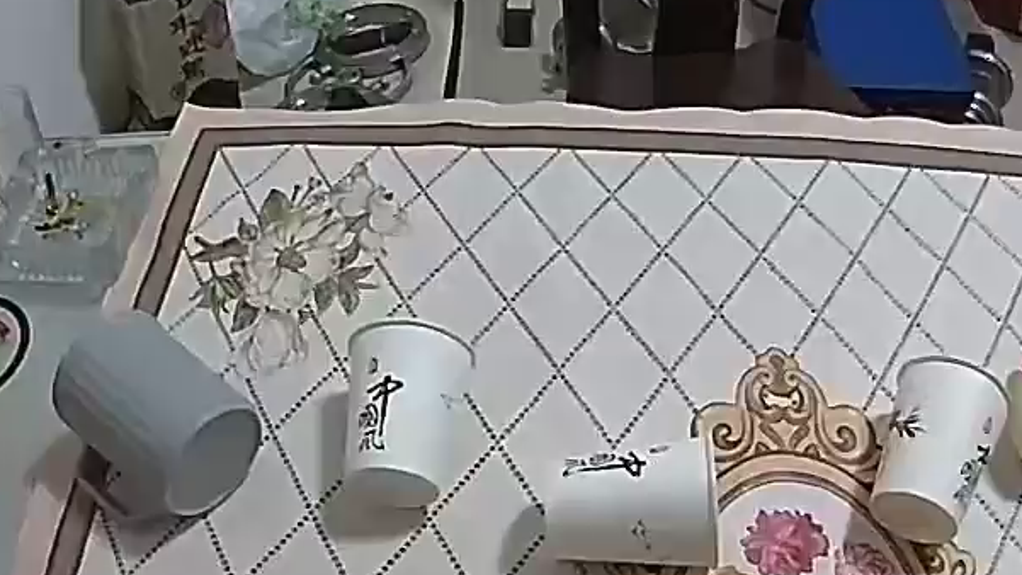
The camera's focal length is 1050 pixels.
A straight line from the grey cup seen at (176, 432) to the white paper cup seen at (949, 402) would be 431 mm long.
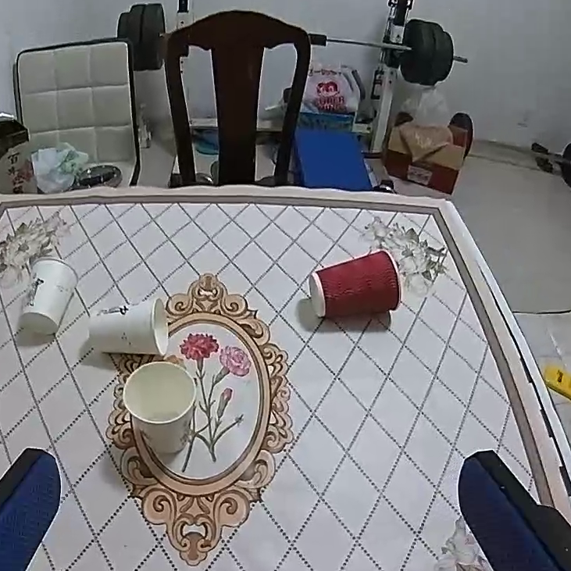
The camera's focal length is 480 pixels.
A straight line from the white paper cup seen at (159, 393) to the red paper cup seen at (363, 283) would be 309 mm long.
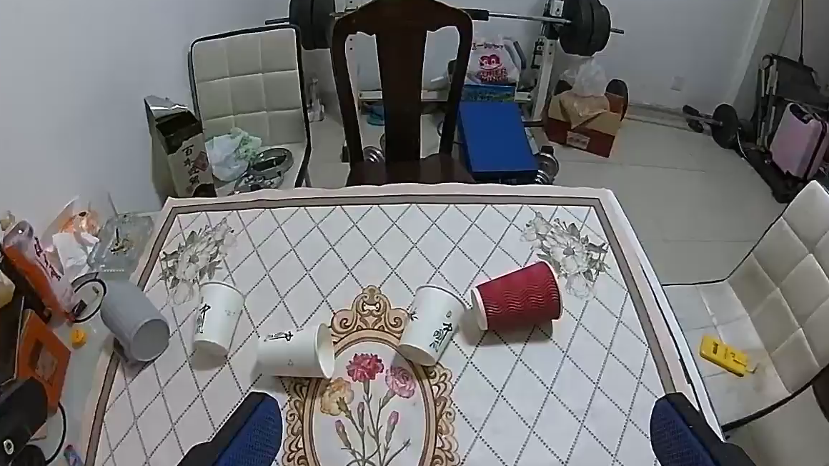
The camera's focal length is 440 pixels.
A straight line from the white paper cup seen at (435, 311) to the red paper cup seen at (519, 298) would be 114 mm long.
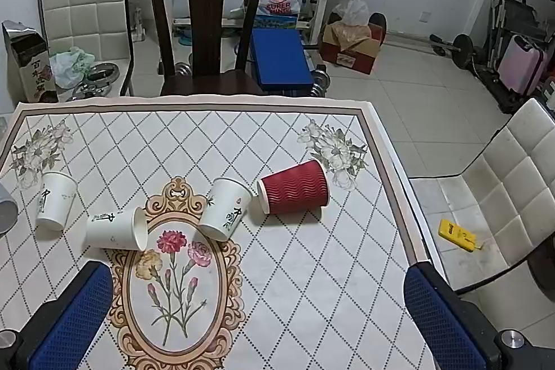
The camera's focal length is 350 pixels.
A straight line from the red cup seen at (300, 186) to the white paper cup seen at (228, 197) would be 123 mm long.
